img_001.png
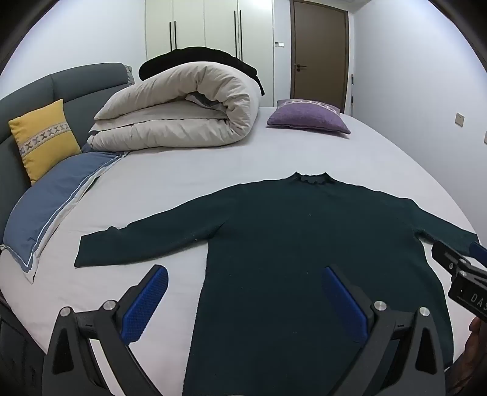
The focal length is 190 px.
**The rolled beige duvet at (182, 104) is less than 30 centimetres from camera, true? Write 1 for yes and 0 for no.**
0

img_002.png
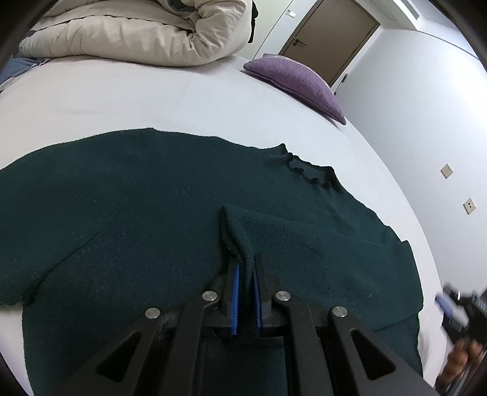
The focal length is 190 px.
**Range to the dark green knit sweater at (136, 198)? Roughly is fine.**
The camera is 11 centimetres from the dark green knit sweater at (136, 198).

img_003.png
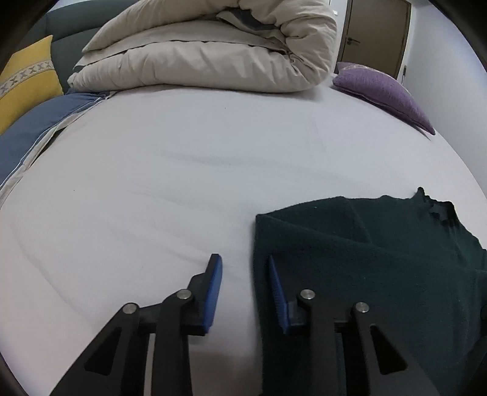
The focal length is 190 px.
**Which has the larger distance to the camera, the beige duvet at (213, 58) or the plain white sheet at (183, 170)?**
The beige duvet lies farther out.

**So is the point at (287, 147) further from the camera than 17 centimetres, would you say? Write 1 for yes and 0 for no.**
1

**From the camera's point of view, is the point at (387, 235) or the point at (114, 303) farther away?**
It would be the point at (387, 235).

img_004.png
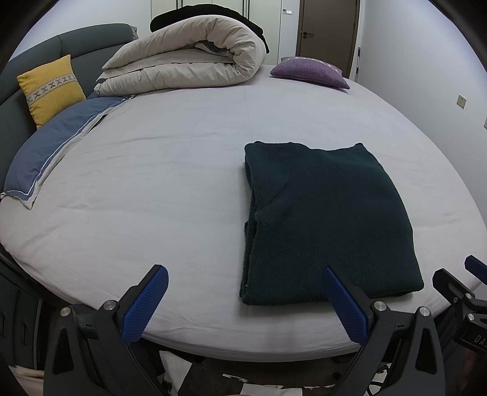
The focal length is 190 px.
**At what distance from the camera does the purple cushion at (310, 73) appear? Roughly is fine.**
Roughly 73 centimetres from the viewpoint.

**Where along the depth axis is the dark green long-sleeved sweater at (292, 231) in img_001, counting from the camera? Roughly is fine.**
The depth is 36 centimetres.

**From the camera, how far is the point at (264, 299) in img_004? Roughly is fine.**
16 centimetres from the camera.

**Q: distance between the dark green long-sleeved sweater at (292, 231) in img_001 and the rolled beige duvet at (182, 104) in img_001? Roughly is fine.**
The distance is about 69 centimetres.

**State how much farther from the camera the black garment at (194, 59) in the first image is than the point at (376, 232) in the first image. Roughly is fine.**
I'd say 26 centimetres.

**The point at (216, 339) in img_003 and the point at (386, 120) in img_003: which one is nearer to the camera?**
the point at (216, 339) in img_003

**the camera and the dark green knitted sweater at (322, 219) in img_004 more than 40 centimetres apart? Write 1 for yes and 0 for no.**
0

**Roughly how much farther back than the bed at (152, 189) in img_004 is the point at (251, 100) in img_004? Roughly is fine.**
By about 26 centimetres.

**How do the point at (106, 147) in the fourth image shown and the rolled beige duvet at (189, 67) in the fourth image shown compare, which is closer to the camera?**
Closer: the point at (106, 147) in the fourth image shown

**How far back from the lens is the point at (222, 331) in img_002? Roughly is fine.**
The point at (222, 331) in img_002 sits about 6 centimetres away.

